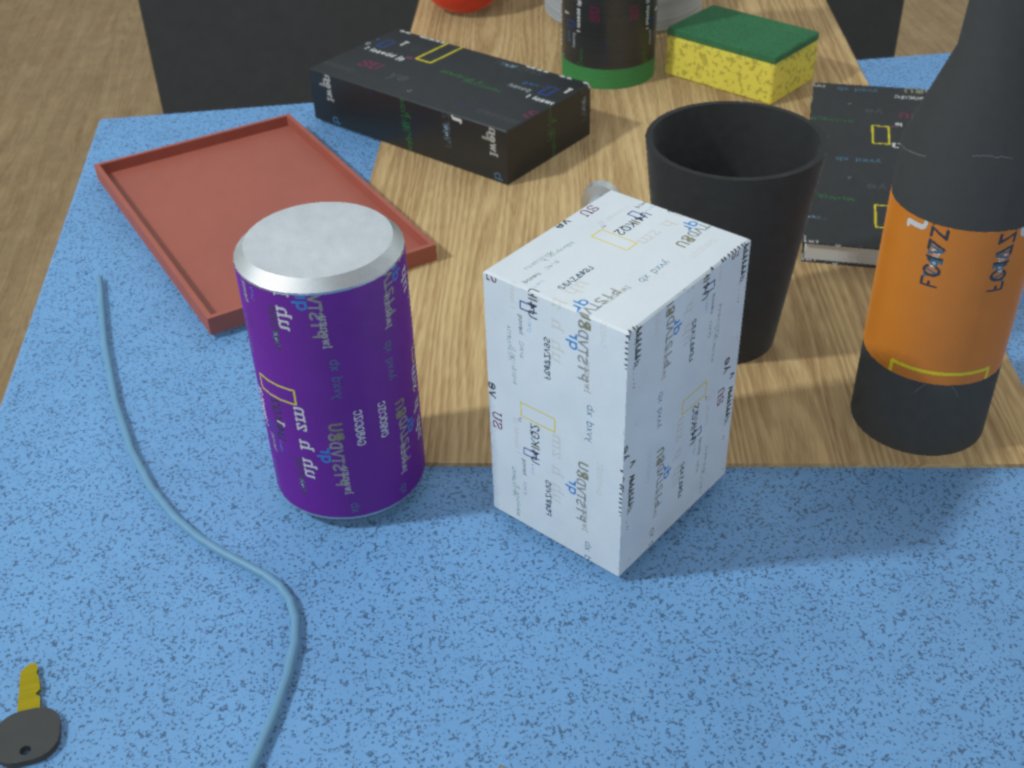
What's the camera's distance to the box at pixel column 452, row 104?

approx. 753 millimetres

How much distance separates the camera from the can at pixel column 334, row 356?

approx. 449 millimetres

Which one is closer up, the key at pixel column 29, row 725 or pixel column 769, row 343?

the key at pixel column 29, row 725

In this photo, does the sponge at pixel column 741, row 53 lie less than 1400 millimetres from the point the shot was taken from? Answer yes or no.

yes

